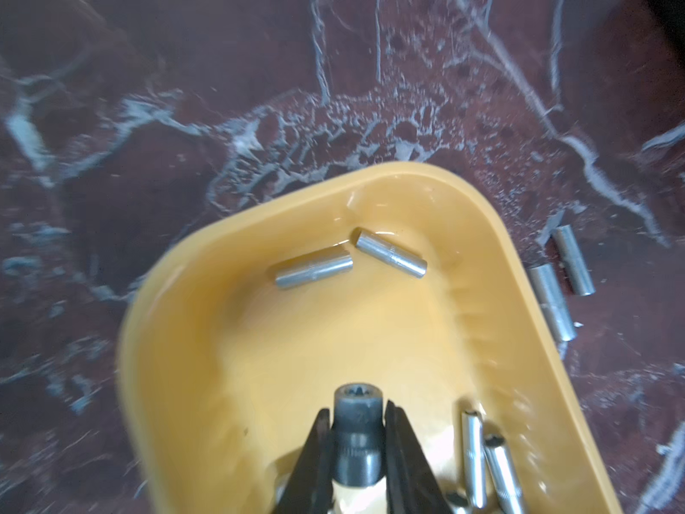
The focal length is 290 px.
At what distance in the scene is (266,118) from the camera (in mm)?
191

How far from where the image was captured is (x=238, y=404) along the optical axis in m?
0.17

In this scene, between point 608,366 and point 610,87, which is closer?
point 608,366

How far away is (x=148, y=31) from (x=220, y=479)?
0.25 m

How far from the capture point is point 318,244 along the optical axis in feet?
0.59

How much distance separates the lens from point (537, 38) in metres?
0.22

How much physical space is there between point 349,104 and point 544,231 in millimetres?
163

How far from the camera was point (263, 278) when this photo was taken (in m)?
0.18

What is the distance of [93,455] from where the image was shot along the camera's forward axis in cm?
16.3

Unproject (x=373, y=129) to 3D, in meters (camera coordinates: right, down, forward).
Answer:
(0.022, -0.082, 0.197)

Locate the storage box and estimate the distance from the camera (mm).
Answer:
(198,249), 114 mm

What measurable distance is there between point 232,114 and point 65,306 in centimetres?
14.1

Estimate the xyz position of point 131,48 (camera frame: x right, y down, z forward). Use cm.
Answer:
(-13.2, -12.3, 18.8)

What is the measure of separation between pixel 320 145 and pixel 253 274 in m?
0.09

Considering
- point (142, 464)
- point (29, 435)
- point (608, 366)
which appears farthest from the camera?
point (608, 366)

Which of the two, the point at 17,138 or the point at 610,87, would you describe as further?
the point at 610,87

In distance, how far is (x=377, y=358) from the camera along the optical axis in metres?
0.18

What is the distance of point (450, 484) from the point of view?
0.565ft

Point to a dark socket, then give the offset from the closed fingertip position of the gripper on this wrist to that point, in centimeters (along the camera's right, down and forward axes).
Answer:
[356,449], offset (-0.2, 0.2, -1.2)
